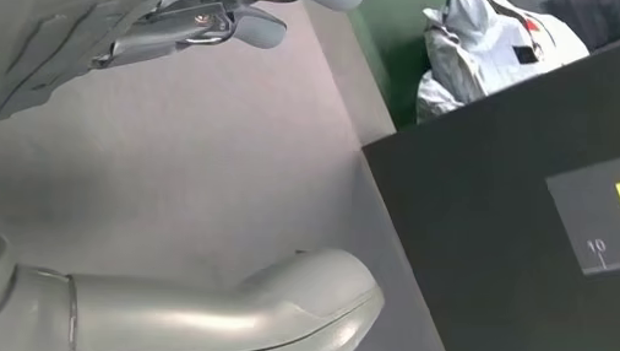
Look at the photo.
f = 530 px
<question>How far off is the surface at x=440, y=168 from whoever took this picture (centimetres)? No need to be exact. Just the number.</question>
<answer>30</answer>
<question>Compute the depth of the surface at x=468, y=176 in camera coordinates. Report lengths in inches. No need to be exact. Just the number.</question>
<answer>11</answer>
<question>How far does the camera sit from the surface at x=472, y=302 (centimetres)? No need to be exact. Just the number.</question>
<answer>31</answer>
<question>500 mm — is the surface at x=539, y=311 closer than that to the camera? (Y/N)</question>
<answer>Y</answer>
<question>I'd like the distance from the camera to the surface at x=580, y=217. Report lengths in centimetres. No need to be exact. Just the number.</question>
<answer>26</answer>
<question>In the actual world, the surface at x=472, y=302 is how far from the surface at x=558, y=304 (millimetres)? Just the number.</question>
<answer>48</answer>
